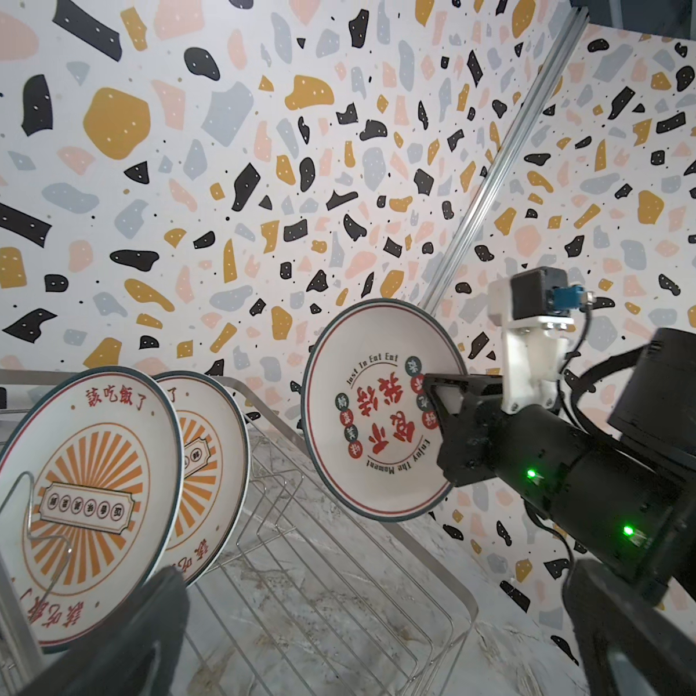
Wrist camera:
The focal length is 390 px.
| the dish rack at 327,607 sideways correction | Left by 5.2 cm. |
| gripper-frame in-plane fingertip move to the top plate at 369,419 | Left by 0.3 cm and down by 13.7 cm. |
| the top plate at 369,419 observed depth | 40.1 cm. |
